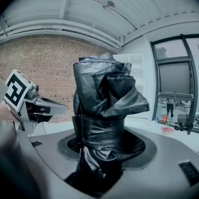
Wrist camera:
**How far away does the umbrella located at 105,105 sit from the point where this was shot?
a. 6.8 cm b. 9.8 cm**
a.

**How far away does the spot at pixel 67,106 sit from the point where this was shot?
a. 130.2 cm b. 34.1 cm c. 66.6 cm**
a.

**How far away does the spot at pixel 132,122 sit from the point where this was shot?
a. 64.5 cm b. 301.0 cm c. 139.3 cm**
a.

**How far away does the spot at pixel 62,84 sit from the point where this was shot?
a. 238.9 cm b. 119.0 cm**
b.

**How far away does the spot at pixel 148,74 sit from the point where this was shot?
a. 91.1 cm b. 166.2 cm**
a.

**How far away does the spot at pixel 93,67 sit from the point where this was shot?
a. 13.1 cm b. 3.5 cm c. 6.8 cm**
c.

